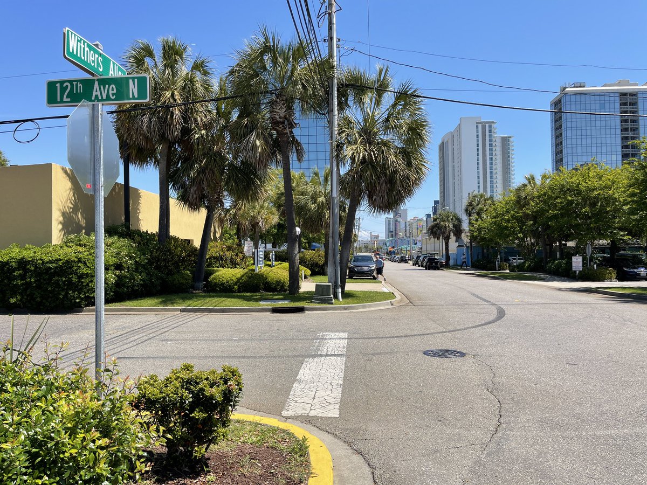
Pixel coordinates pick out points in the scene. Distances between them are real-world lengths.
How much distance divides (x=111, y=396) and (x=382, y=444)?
2.52 m

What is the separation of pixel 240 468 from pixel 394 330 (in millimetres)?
6986

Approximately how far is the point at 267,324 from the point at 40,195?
10.2m

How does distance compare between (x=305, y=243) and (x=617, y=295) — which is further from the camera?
(x=305, y=243)

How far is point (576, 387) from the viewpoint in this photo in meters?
5.69

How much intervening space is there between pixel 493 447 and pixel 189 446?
8.83ft

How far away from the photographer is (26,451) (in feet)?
6.89

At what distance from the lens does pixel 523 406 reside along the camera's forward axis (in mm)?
5066

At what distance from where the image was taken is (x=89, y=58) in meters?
3.47

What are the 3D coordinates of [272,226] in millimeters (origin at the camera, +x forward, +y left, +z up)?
(37094, 4330, 1383)

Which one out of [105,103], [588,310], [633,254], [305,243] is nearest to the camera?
[105,103]

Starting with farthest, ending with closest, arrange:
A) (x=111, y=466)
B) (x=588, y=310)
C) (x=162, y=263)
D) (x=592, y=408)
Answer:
(x=162, y=263) > (x=588, y=310) > (x=592, y=408) > (x=111, y=466)

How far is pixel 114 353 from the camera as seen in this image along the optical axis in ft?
26.1

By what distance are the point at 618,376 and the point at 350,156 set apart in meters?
11.1

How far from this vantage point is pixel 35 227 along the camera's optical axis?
1557 cm

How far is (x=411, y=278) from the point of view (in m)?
31.8

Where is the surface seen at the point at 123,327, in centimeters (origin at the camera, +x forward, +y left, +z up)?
(1081, 491, -209)

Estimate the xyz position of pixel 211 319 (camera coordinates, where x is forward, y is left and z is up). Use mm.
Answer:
(12219, 3114, -2143)

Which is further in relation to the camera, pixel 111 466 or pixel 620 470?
pixel 620 470

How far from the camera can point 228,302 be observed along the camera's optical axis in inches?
586

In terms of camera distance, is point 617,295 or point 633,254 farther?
point 633,254

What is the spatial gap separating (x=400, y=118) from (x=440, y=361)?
37.5 feet

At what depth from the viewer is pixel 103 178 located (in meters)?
3.39
